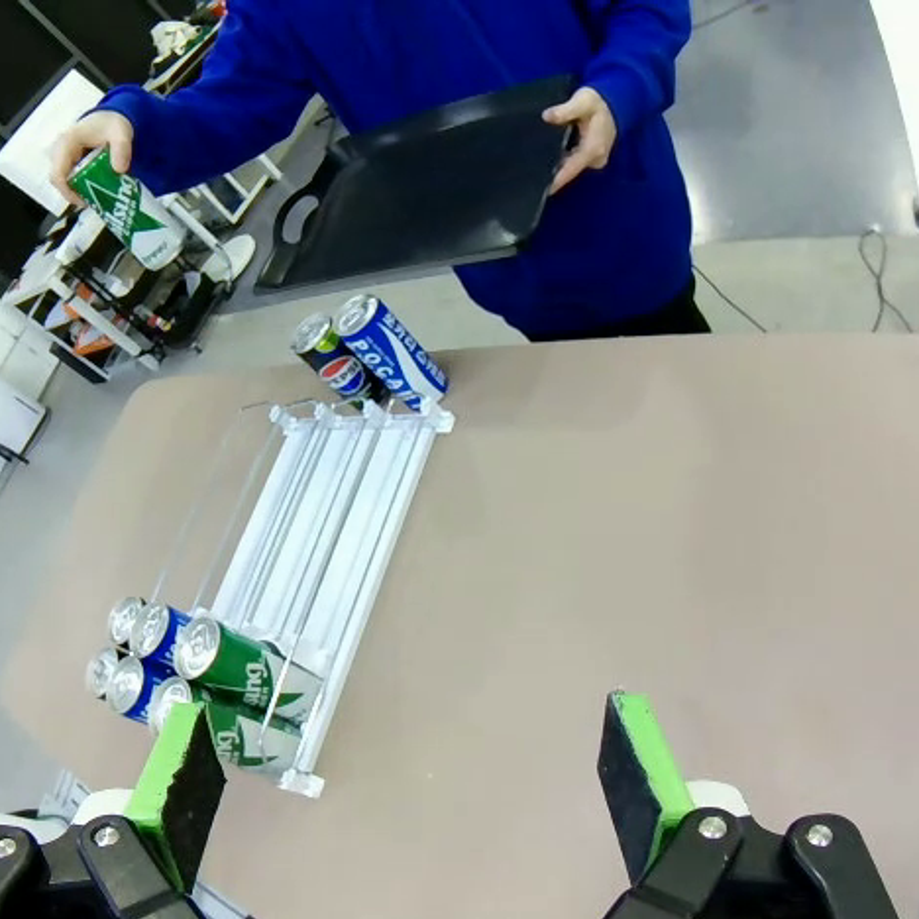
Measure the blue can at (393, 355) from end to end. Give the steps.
Physical span ≈ 13.2 cm
Endpoints: (346, 303), (434, 400)
Apparent span = √((434 - 346)² + (400 - 303)²) = 131 px
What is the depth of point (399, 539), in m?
0.664
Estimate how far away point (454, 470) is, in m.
0.670
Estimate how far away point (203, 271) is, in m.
3.125
